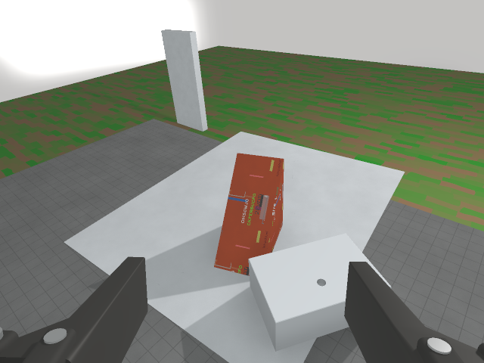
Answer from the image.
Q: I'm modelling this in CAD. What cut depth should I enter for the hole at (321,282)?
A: 0.006 m
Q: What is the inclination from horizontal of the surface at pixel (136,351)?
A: 0 deg
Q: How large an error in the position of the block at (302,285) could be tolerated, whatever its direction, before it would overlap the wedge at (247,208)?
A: 0.005 m
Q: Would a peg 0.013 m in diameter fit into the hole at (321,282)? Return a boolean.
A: False
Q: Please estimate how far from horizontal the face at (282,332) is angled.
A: 90 deg
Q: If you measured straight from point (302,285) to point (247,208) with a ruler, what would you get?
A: 0.117 m
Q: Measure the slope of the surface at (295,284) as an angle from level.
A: 0 deg
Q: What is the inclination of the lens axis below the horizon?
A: 33 deg
